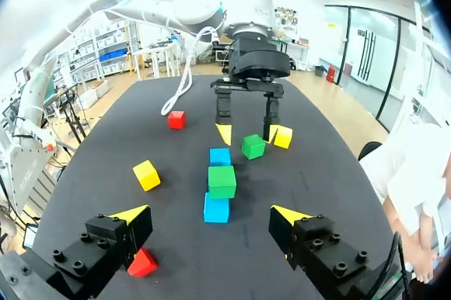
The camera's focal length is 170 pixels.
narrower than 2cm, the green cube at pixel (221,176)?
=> nope
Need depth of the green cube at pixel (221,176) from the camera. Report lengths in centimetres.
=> 18.6
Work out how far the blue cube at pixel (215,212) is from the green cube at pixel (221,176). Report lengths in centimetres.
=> 4.5
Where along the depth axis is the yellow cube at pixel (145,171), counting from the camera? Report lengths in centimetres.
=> 22.6
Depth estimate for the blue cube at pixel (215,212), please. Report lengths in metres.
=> 0.185
